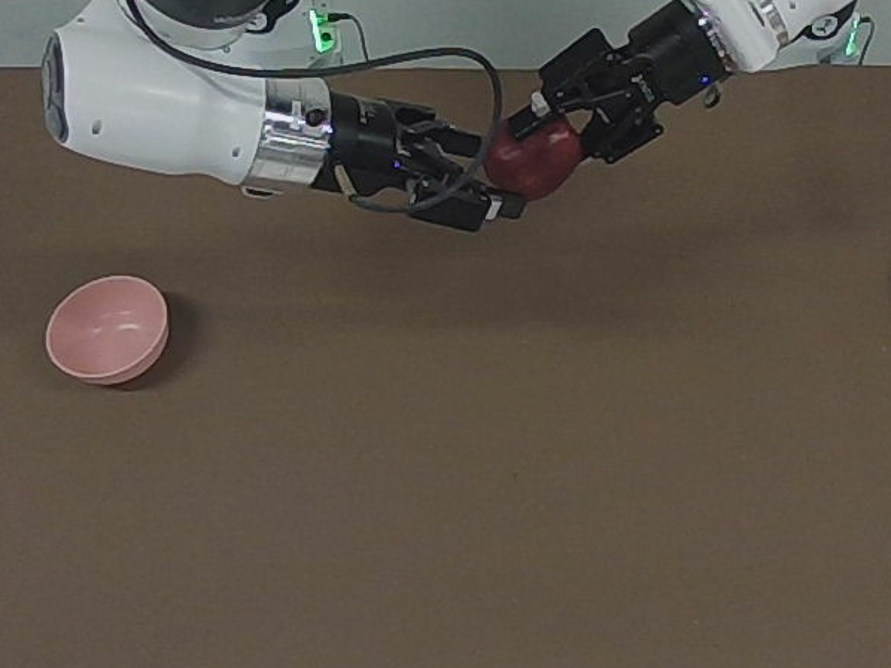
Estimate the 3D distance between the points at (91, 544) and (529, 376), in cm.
45.1
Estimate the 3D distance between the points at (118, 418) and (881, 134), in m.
0.959
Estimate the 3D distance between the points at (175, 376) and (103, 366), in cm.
7.6
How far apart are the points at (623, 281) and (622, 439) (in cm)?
19.3
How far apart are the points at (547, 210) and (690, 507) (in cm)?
38.9
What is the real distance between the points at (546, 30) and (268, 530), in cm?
140.9
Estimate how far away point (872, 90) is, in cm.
121.7
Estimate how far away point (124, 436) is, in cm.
92.2
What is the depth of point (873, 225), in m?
1.086
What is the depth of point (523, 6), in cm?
197.3
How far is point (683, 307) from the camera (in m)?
1.023
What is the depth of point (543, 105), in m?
0.720
